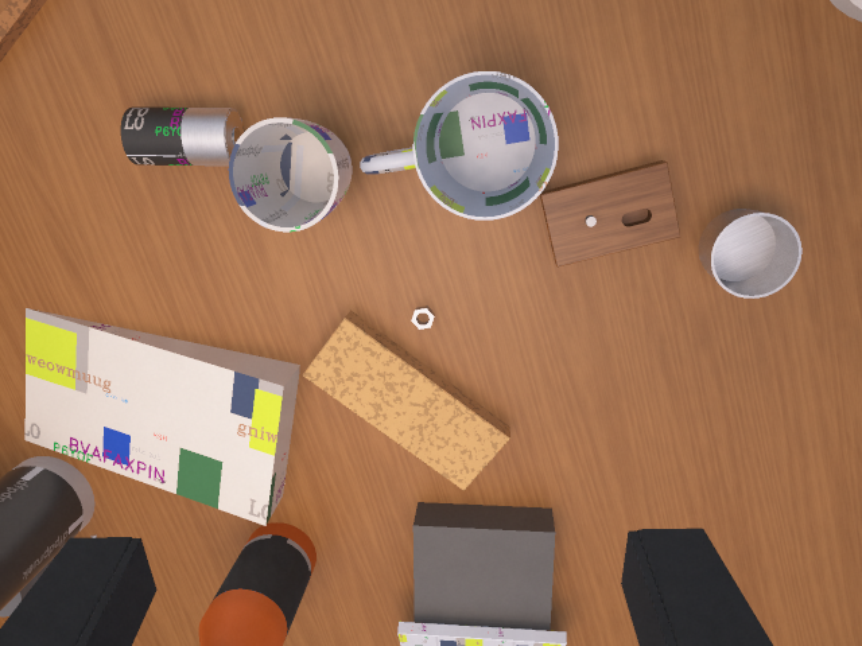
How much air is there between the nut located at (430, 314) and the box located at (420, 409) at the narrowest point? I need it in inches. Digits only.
0.7

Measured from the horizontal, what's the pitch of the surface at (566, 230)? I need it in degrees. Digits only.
0

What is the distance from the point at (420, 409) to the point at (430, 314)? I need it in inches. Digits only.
2.4

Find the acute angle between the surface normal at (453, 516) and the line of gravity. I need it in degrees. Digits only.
90

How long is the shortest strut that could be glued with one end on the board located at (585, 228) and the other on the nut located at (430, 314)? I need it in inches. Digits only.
3.2

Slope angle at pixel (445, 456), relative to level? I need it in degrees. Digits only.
0

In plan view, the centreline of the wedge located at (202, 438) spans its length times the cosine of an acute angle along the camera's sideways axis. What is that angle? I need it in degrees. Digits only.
10

